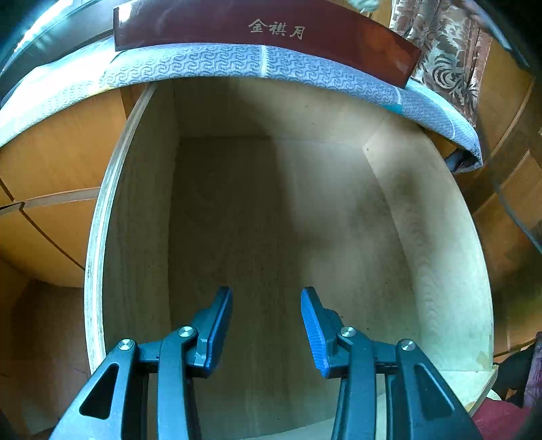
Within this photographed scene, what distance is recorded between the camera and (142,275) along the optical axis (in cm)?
12.1

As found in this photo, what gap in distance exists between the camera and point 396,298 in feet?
0.701

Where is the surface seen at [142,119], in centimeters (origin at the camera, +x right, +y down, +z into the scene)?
(-8.4, -7.7, 10.9)

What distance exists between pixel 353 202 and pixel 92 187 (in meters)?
0.343

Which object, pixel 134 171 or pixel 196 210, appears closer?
pixel 134 171

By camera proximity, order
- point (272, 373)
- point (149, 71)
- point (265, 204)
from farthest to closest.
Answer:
point (265, 204), point (272, 373), point (149, 71)

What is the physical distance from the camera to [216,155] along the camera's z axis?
25.4 centimetres

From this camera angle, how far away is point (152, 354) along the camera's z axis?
0.062 metres

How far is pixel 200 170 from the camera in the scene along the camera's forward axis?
24.1 centimetres

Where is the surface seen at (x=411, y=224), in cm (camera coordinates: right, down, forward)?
(19.2, -1.0, 22.9)

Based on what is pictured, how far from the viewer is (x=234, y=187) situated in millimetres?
239

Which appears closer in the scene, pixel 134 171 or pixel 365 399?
pixel 365 399

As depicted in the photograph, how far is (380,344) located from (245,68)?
150mm

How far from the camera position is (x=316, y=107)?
0.775 feet

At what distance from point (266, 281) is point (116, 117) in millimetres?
215

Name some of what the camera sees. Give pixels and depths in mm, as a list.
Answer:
- pulled-out drawer (98,236): 73 mm

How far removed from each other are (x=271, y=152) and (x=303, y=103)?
0.081 m

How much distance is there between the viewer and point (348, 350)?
6.7 centimetres
